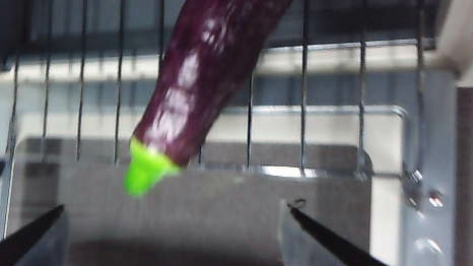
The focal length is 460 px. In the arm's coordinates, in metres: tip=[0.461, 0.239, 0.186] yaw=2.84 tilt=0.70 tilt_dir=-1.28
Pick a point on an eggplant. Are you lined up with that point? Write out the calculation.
Eggplant: pixel (226, 39)
Spot straight below the gripper: (294, 228)
Offset right in the picture ≈ 0.001 m
Offset up in the picture ≈ 0.071 m
Picture right, in the arm's axes = (cos(yaw), sin(yaw)) = (cos(2.84), sin(2.84)) = (-0.955, 0.297)
Picture up, in the arm's axes = (-sin(yaw), cos(yaw)) = (-0.297, -0.955)
Move = offset right · picture right + offset up · picture up = 0.001 · (-0.955, 0.297) + 0.071 · (-0.297, -0.955) = (-0.022, -0.068) m
Target = tip + move = (0.461, 0.239) + (-0.022, -0.068) = (0.439, 0.171) m
Distance to move = √((-0.022)² + (-0.068)²) = 0.071 m
Lined up (within 0.02 m)? 0.071 ≥ 0.02, so no
